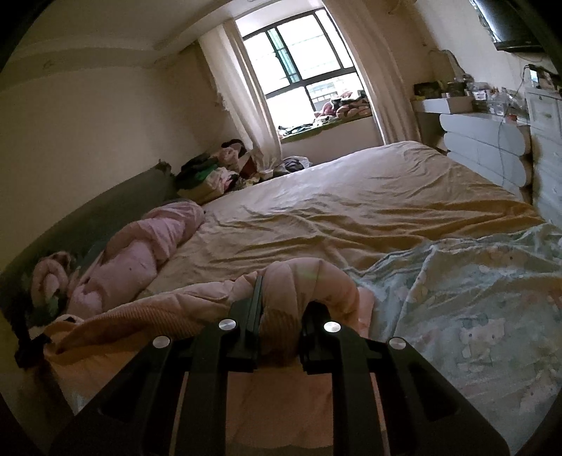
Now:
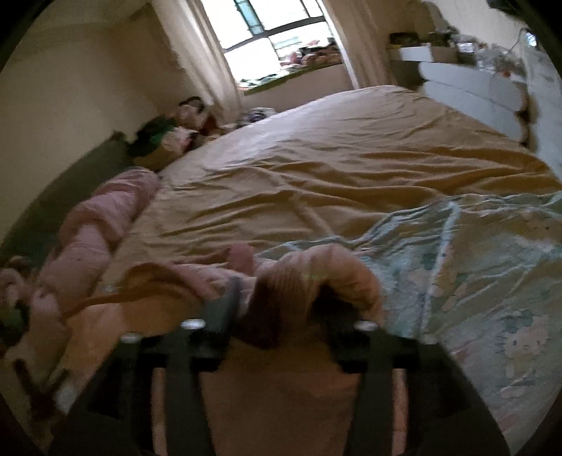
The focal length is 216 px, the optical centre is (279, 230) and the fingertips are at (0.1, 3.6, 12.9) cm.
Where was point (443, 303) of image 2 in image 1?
[416, 307]
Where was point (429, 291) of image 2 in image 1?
[406, 299]
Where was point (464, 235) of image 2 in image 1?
[437, 267]
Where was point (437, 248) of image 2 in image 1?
[417, 275]
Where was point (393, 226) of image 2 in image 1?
[389, 261]
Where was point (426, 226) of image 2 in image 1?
[411, 261]
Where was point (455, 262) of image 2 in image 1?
[426, 282]
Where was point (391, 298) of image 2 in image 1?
[382, 304]
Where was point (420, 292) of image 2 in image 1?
[401, 300]
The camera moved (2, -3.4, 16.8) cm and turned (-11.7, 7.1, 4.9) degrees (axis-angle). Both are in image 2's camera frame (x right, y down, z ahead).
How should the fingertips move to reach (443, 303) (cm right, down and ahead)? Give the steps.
Same point in image 1: (416, 307)
Lens distortion: too large to triangulate
Depth ≈ 17.8 cm
Right of the camera ≈ 18.2 cm
Down from the camera ≈ 8.1 cm
Offset = (right, down, depth) - fingertips = (18.2, 8.1, 17.8) - (0.1, 3.6, 12.9) = (18.1, 4.5, 4.9) cm
Between the fingers? no
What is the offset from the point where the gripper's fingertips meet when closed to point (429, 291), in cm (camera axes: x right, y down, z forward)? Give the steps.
Same point in image 1: (406, 299)
Lens distortion: significant, but it mostly cancels in the depth
With the camera's turn undone = (406, 299) rotated by (11.7, -7.1, -4.9) degrees = (371, 241)
Disparity in x = 371 - 429 = -58 px
Pixels from centre = 371 - 279 = 92 px
Depth = (focal length · move right - pixels from centre · move ahead) / disparity = (216 · 2 - 92 · 16.8) / (-58) = (432 - 1545.6) / (-58) = -1113.6 / (-58) = 19.2 cm
Right of the camera ≈ 16.8 cm
Down from the camera ≈ 6.9 cm
Offset = (right, down, depth) - fingertips = (16.8, 6.9, 19.2) - (0.1, 3.6, 12.9) = (16.7, 3.3, 6.3) cm
Between the fingers? no
